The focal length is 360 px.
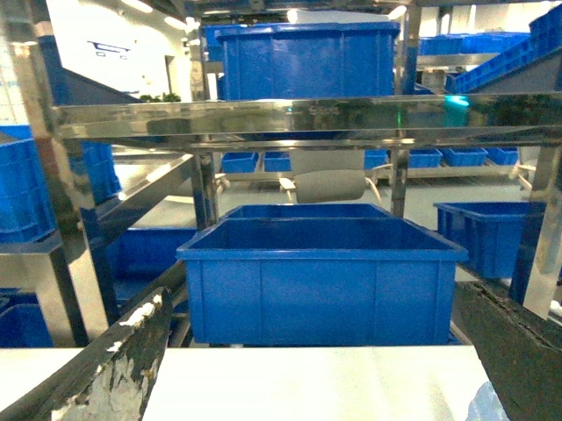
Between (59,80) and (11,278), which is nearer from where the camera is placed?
(59,80)

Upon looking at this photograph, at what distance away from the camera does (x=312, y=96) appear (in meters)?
0.688

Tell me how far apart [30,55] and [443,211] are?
3.702ft

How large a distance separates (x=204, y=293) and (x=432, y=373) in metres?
0.367

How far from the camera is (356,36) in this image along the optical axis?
0.658 meters

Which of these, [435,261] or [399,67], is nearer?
[435,261]

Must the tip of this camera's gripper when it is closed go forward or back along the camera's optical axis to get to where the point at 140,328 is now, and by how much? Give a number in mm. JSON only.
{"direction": "back", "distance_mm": 20}

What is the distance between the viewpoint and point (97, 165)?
746mm

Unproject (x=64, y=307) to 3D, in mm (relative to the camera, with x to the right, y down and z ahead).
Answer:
(-350, 137, 537)

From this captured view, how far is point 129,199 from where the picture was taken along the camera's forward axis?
2.399 ft

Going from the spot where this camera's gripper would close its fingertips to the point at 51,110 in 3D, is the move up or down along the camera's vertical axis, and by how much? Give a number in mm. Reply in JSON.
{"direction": "up", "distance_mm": 157}

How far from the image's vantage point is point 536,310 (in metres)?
0.517

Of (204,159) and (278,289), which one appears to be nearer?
(278,289)

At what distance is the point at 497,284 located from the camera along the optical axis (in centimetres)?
100.5

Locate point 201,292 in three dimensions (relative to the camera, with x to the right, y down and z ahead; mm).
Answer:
(-153, 125, 594)

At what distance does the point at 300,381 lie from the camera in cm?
46.6

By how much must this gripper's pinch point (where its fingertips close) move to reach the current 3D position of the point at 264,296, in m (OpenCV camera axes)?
(-0.055, 0.109, 0.492)

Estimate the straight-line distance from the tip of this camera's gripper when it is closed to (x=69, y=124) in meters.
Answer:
0.466

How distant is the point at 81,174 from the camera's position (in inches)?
18.78

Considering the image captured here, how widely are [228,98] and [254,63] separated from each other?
0.272 ft

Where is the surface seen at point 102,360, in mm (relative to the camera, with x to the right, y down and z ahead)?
(-38, 28, 70)

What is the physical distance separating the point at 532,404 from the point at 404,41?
1.122m

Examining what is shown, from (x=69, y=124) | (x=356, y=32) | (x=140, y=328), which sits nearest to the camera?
(x=140, y=328)

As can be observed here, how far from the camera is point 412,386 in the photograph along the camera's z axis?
45.2 centimetres

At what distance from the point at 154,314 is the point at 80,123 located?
17.57 inches

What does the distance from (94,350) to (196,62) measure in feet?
3.646

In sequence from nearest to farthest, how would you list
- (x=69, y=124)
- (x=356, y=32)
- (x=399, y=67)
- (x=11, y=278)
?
(x=69, y=124) → (x=11, y=278) → (x=356, y=32) → (x=399, y=67)
